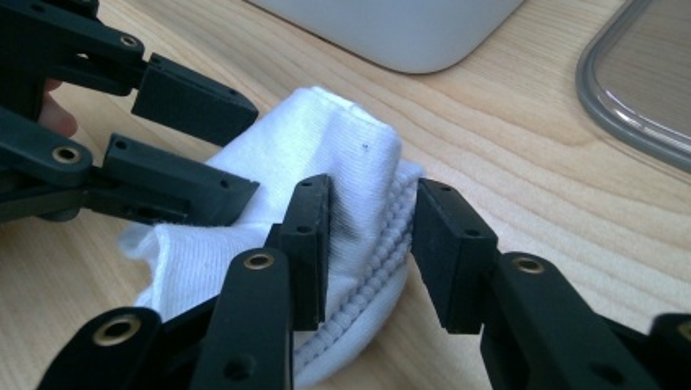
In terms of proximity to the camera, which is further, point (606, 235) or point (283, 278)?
point (606, 235)

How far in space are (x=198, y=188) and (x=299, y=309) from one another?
5.5 cm

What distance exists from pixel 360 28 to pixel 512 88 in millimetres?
73

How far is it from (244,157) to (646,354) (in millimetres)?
105

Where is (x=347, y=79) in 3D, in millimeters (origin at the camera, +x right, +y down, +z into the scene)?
(1, -56, 171)

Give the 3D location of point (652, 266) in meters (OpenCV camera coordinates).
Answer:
(0.097, 0.023, 0.112)

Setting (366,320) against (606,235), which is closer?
(366,320)

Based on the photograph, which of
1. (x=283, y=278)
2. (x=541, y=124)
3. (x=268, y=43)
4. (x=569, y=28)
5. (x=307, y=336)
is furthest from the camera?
(x=268, y=43)

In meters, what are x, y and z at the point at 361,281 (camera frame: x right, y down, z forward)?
(0.004, 0.023, 0.094)

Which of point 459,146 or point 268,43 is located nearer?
point 459,146

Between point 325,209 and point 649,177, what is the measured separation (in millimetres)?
121

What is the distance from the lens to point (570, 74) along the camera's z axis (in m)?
0.154

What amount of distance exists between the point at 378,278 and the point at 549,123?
10.2 centimetres

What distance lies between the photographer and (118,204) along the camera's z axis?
0.100m

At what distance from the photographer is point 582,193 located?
12.7 cm

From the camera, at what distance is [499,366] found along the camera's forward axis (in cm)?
6.5

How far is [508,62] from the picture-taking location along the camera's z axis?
0.533 ft

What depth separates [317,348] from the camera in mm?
87

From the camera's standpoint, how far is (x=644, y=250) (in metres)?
0.115

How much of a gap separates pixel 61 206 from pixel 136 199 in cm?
1.7

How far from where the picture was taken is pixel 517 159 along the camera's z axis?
13.7 centimetres

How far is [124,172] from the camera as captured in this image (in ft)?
0.324

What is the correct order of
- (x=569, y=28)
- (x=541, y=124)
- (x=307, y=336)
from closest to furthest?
(x=307, y=336) < (x=541, y=124) < (x=569, y=28)
